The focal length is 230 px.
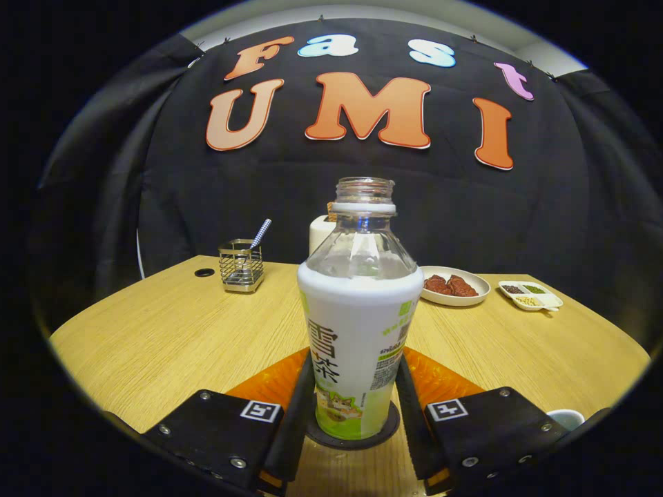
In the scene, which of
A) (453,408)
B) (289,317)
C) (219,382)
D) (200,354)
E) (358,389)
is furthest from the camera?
(289,317)

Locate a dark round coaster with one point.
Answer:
(385, 431)

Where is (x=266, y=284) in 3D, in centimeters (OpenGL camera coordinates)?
(-13.5, -8.4, -45.1)

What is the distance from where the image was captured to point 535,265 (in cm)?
55.3

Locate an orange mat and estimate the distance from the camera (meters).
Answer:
(440,379), 0.086 meters

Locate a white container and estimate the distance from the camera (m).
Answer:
[319, 232], 0.299 m

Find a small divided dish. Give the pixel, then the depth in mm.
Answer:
(530, 295), 341 mm

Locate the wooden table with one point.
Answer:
(170, 337)

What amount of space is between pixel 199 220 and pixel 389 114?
66.5 cm

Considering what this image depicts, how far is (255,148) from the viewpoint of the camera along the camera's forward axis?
0.56 metres

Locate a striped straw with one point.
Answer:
(261,234)

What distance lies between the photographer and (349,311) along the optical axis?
0.08 m

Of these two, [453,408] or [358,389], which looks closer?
[453,408]

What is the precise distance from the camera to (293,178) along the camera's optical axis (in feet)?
1.87

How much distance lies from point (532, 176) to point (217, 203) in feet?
3.31

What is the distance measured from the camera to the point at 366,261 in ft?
0.28

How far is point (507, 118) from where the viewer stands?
447 millimetres

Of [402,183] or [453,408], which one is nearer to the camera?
[453,408]

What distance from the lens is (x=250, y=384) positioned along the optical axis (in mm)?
91

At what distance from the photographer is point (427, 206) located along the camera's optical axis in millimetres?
548

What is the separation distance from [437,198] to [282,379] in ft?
1.92

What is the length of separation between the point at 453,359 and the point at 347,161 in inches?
21.14

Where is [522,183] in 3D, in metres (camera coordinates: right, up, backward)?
(0.591, 0.250, -0.495)
